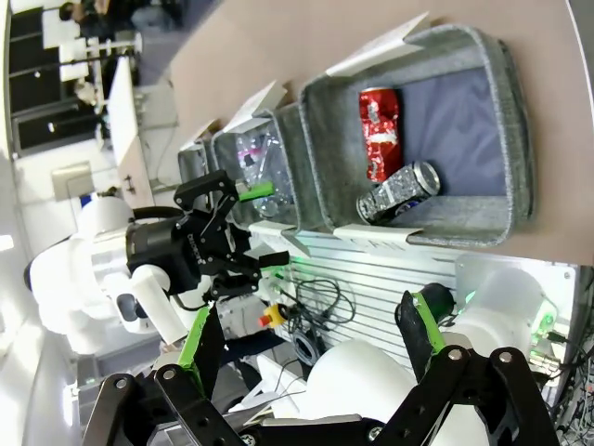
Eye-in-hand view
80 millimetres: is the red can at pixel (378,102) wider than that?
no
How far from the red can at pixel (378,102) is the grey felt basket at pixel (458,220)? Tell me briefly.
About 187 millimetres, straight-line.
